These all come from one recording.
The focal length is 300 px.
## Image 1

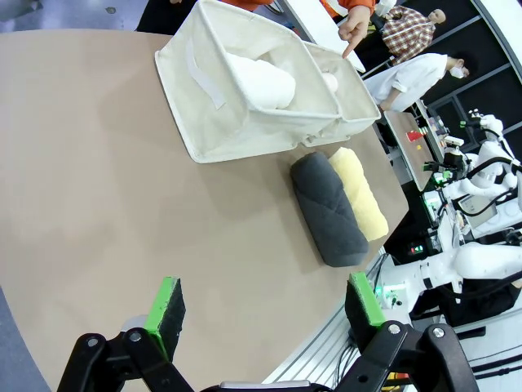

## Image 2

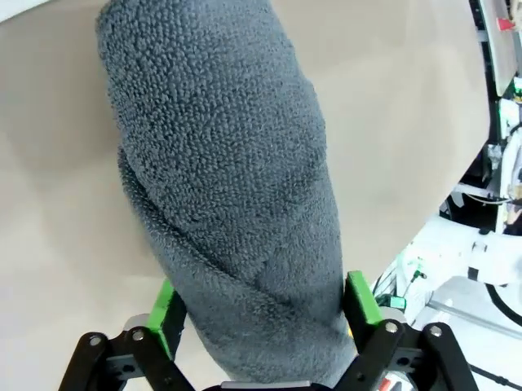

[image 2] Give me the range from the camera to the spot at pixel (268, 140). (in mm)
96
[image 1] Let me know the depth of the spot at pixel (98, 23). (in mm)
1323
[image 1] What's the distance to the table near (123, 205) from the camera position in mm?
327
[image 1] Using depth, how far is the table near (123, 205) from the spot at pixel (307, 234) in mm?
344
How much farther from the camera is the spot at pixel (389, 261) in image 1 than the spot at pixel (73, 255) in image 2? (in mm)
936
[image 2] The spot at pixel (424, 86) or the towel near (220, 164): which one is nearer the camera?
towel near (220, 164)
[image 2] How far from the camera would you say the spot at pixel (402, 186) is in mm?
302
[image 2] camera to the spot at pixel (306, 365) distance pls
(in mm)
123
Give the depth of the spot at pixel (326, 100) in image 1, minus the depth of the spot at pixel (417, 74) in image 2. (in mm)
266
